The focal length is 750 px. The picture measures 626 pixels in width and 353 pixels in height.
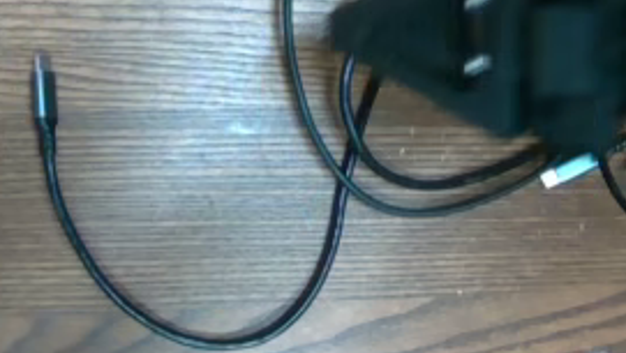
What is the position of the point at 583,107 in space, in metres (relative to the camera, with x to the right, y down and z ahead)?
(0.078, -0.021, 0.228)

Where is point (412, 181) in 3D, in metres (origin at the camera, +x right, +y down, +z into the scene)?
(0.045, 0.002, 0.360)

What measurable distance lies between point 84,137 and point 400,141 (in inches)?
5.73

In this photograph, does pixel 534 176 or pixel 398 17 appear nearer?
pixel 398 17

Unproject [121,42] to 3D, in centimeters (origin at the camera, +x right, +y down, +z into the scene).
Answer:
(-8.6, -6.0, 32.5)

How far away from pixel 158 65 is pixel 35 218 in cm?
8.7

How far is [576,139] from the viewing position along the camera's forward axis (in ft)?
0.760

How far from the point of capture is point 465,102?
0.851 ft

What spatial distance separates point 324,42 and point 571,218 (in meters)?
0.148

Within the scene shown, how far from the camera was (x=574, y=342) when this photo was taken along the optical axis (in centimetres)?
38.6

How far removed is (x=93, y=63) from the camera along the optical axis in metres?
0.323

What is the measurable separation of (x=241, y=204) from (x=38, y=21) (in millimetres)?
122

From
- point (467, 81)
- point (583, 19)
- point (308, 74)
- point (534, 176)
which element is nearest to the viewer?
point (583, 19)

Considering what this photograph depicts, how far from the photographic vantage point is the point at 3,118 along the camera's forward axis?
12.43 inches

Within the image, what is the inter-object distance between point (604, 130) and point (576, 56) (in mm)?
23

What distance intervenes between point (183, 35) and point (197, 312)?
0.412 ft

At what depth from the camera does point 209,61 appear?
335 millimetres

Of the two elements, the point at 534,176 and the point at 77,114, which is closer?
the point at 77,114

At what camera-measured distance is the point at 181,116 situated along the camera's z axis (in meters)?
0.334

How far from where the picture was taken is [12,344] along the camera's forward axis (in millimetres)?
324

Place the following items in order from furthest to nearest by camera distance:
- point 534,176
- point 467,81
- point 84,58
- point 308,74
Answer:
point 534,176
point 308,74
point 84,58
point 467,81

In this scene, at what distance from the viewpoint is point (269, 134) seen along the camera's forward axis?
34.4 centimetres

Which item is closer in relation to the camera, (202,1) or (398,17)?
(398,17)
